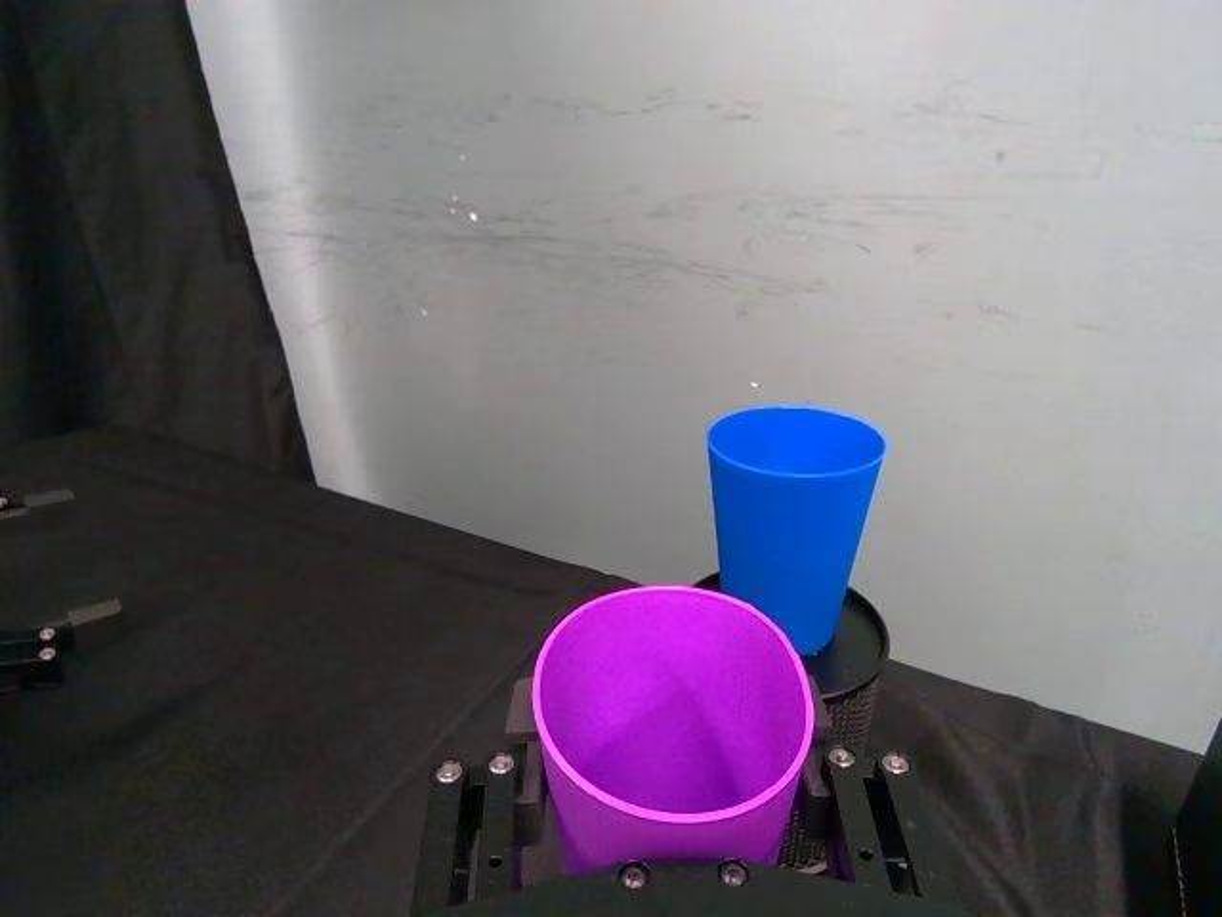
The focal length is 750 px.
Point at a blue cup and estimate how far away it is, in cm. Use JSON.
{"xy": [783, 444], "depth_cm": 29.8}
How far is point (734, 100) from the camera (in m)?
0.633
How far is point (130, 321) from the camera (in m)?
0.798
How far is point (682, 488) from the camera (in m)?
0.813
